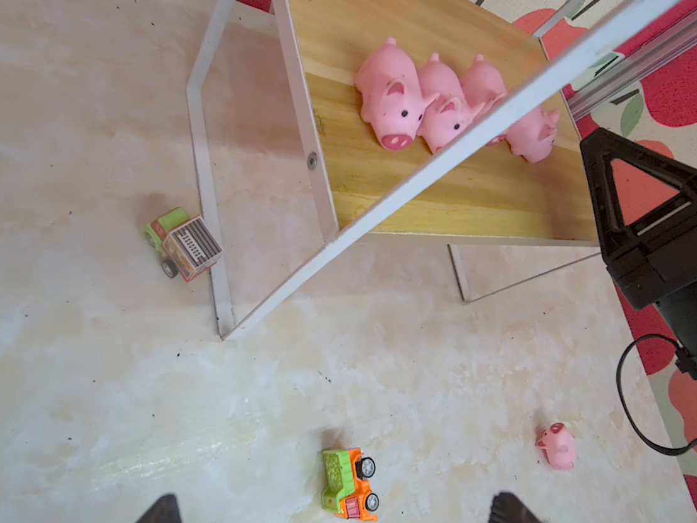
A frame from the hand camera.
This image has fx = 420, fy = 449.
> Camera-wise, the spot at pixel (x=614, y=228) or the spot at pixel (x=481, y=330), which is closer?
The spot at pixel (x=614, y=228)
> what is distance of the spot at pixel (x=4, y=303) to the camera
Roughly 24.0 cm
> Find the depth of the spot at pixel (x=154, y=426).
Roughly 26.3 cm
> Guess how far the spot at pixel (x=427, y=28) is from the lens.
Roughly 29.1 cm
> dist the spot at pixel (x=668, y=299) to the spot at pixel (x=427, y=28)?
Roughly 21.5 cm
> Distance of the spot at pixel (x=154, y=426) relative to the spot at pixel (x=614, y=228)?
Roughly 30.5 cm
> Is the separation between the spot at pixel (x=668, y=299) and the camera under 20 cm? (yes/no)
No
